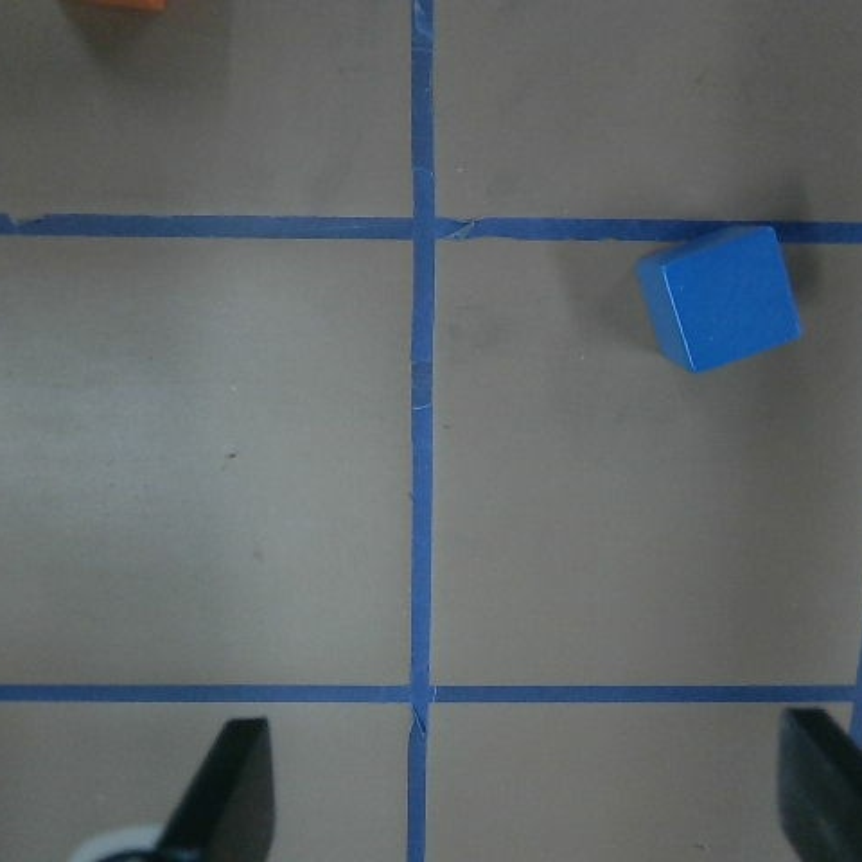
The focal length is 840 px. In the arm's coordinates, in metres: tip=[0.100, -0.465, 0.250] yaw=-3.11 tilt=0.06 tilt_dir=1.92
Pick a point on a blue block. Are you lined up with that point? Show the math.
Blue block: at (715, 291)
Spot straight below the gripper: (473, 462)
Gap right in the image ≈ 0.100 m
Gap up in the image ≈ 0.082 m
Image right, in the arm's axes = (cos(yaw), sin(yaw)) = (cos(-3.11), sin(-3.11)) = (-1.000, -0.032)
Image up, in the arm's axes = (-sin(yaw), cos(yaw)) = (0.032, -1.000)
Move = gap right × image right + gap up × image up = 0.100 × (-1.000, -0.032) + 0.082 × (0.032, -1.000) = (-0.097, -0.085) m
Goal = tip + move = (0.100, -0.465) + (-0.097, -0.085) = (0.003, -0.550) m
Length of the move = √((-0.097)² + (-0.085)²) = 0.129 m
Lined up (within 0.02 m)? 0.129 ≥ 0.02, so no
